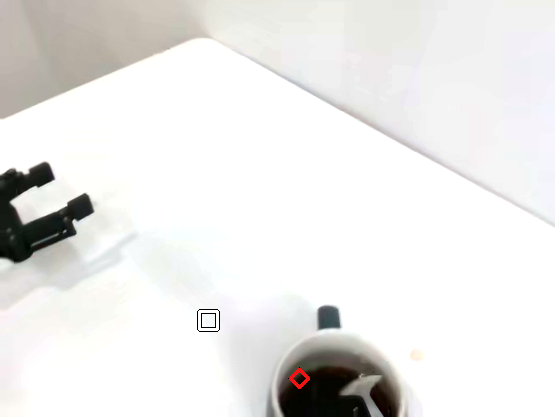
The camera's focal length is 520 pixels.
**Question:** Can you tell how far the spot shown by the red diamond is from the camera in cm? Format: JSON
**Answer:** {"value_cm": 35.6}

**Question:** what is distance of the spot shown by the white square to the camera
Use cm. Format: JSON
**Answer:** {"value_cm": 44.5}

